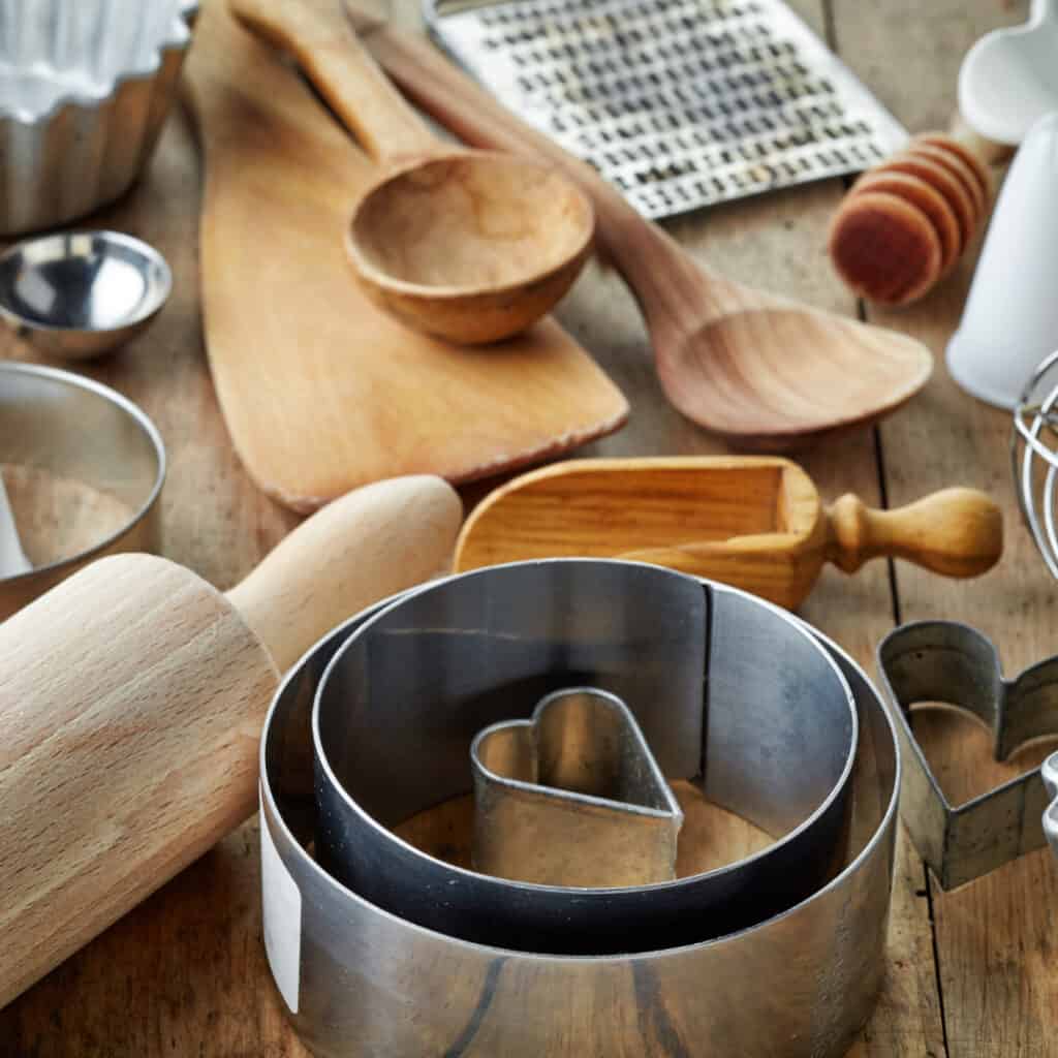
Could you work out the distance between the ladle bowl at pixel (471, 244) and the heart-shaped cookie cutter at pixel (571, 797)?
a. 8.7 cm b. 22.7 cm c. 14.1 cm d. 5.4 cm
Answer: b.
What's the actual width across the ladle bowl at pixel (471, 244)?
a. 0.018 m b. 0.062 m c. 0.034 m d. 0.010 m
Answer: b.
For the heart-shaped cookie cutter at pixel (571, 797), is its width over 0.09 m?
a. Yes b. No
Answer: b.
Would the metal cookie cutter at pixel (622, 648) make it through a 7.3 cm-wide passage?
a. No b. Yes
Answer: a.
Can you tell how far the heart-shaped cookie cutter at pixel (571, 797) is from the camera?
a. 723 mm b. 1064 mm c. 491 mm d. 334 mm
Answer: c.
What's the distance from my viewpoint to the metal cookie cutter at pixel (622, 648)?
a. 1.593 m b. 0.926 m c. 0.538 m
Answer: c.
